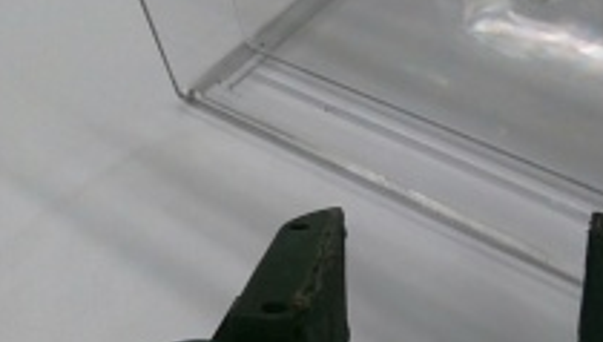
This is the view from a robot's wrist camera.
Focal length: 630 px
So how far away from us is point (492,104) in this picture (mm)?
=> Around 205 mm.
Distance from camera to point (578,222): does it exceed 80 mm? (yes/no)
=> Yes.
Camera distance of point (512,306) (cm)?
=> Around 15.3 cm.
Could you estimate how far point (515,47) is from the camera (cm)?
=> Around 22.2 cm.
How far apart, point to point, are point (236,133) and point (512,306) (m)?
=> Around 0.102 m.
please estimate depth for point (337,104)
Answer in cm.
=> Around 21.3 cm.
